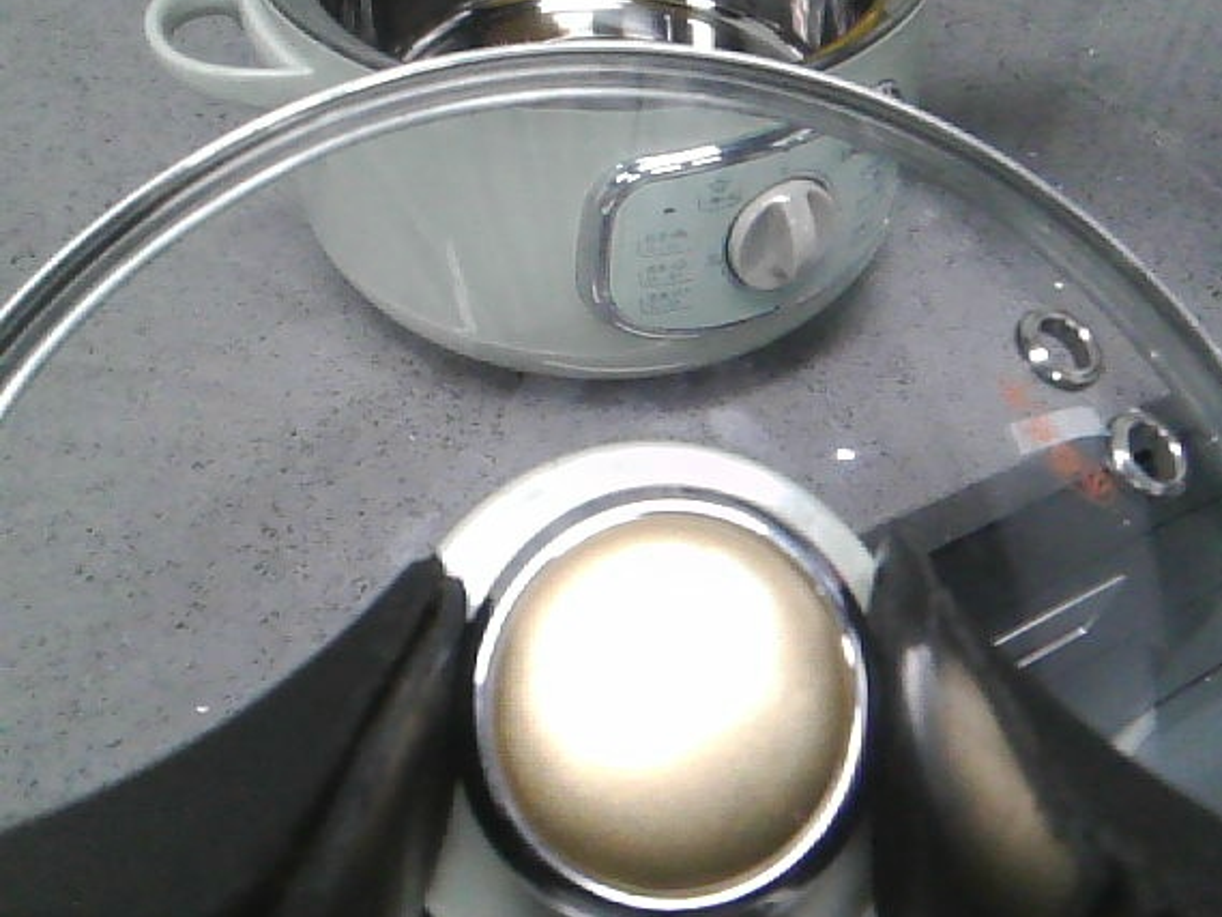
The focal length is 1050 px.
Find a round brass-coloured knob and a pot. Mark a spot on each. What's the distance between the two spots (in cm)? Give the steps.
Round brass-coloured knob: pixel (671, 699), depth: about 10.4 cm
Pot: pixel (589, 286), depth: about 33.9 cm
Offset in the image plane: about 7.5 cm
Depth offset = 33.9 - 10.4 = 23.5 cm
Straight-line distance = sqrt(offset in the image plane^2 + depth offset^2) = sqrt(7.5^2 + 23.5^2) = 24.7 cm
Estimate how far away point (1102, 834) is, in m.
0.07
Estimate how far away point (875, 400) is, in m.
0.41
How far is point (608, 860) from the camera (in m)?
0.10
